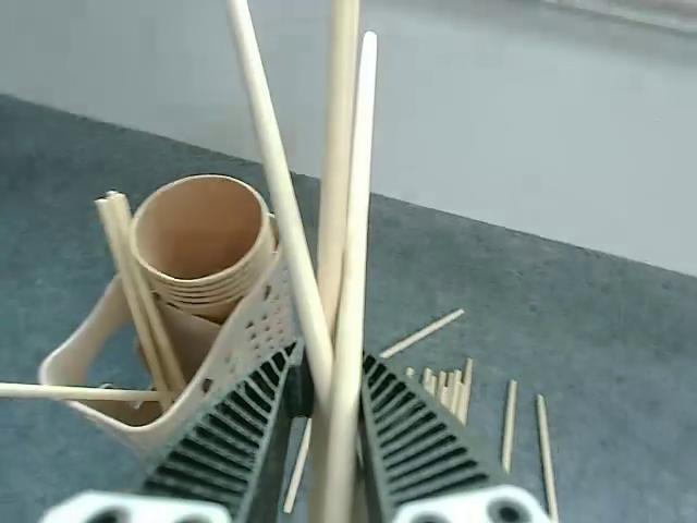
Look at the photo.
The depth of the spot at (481, 41) is sixteen inches.
The depth of the spot at (383, 488) is three inches.
The depth of the pale wall at (522, 121) is eighteen inches.
The depth of the spot at (216, 154) is twenty-five inches.
The depth of the spot at (7, 290) is nineteen inches.
